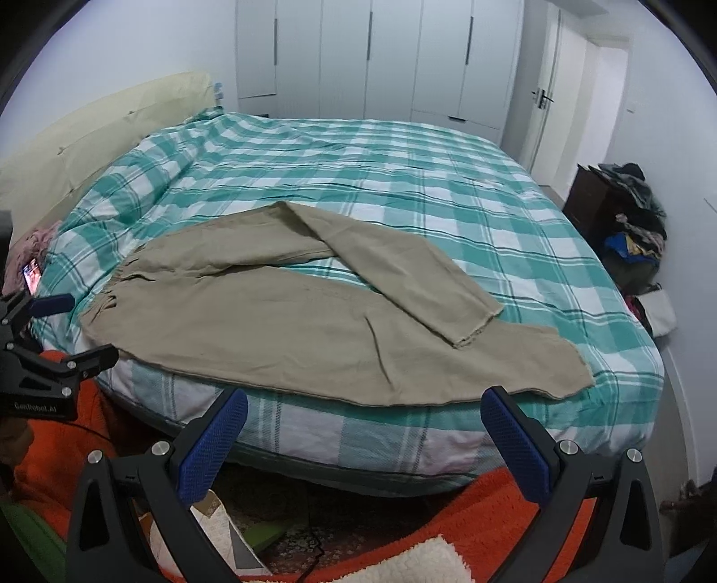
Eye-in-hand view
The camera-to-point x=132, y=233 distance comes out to 59.1 cm.
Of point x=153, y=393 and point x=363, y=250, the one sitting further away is point x=363, y=250.
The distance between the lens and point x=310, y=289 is 45.0 cm.
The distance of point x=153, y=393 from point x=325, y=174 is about 75.0 cm.
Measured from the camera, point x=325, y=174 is 78.8 cm away.
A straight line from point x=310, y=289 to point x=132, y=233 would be 65.2 cm long.
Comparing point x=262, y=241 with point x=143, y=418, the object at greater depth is point x=262, y=241.
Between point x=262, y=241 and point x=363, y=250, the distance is 21.4 cm.
